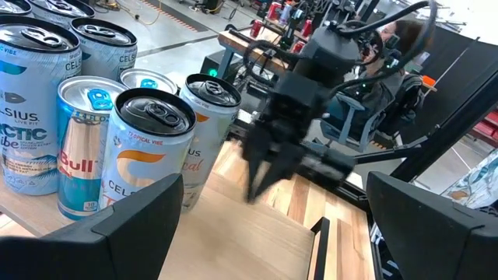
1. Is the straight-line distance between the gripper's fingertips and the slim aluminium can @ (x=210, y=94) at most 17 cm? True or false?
true
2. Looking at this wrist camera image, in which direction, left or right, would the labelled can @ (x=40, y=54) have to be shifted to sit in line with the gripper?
right
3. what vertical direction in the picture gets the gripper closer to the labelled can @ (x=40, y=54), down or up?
up
